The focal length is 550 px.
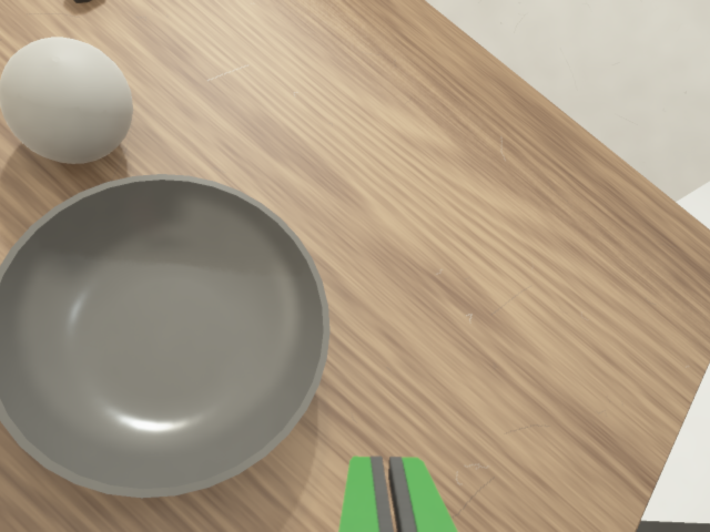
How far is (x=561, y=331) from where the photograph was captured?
0.313 meters

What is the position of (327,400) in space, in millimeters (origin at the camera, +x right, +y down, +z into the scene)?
(-13, 64, 262)

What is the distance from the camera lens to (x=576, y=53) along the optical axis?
583mm

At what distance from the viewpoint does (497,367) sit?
293 mm

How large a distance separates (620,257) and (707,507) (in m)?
1.333

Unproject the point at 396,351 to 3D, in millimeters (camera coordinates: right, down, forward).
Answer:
(21, 44, 281)

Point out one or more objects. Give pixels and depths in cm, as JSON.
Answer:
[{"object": "ball", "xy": [66, 100], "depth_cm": 22.9}, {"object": "bowl", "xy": [154, 336], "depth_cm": 24.7}]

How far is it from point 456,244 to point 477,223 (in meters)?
0.021

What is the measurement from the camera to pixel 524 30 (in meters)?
0.601

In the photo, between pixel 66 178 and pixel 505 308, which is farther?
pixel 505 308

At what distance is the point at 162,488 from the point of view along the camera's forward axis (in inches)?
7.88

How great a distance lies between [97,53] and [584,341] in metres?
0.290

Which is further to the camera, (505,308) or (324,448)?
(505,308)

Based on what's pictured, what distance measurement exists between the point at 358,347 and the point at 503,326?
3.30 inches

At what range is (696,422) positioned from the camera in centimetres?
142.4

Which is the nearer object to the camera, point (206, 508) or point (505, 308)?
point (206, 508)

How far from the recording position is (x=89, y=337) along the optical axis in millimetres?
239

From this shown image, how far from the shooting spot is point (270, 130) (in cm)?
31.2
